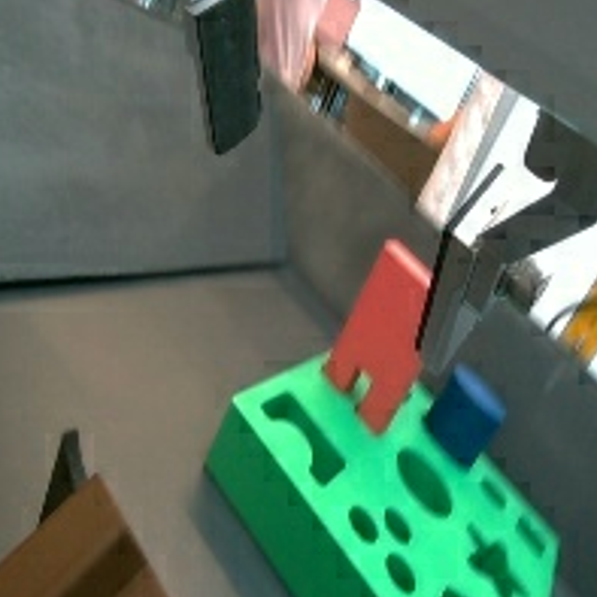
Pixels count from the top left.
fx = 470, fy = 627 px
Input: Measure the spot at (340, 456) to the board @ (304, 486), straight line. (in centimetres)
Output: 5.0cm.
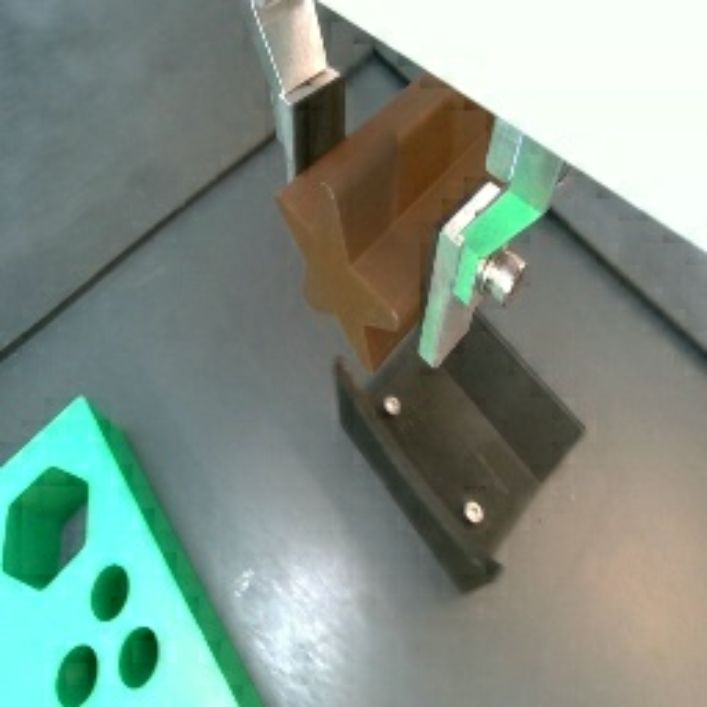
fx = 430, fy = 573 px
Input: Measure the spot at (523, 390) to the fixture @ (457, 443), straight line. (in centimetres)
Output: 5.1cm.
